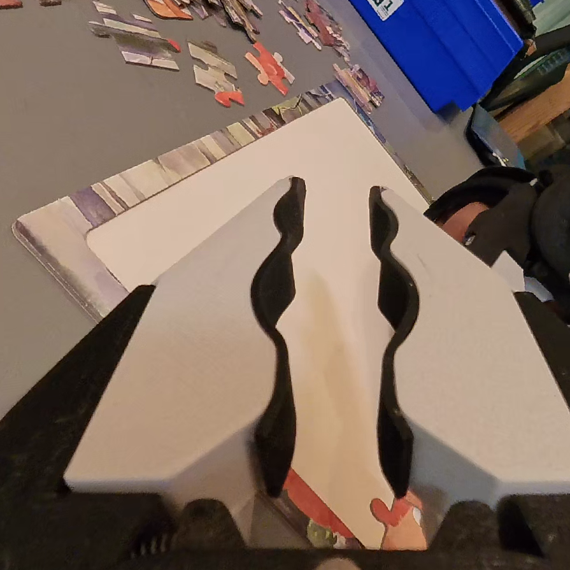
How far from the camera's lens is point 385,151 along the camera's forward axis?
1.261 feet

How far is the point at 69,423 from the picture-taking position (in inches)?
3.02

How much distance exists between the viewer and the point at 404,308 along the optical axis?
3.93 inches

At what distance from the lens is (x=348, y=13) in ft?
1.652

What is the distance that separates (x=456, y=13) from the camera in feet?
1.552

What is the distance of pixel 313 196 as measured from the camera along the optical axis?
0.929 feet

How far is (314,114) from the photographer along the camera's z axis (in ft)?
1.084

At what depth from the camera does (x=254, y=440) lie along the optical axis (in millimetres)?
72

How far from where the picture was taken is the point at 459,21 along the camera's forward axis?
0.475 metres
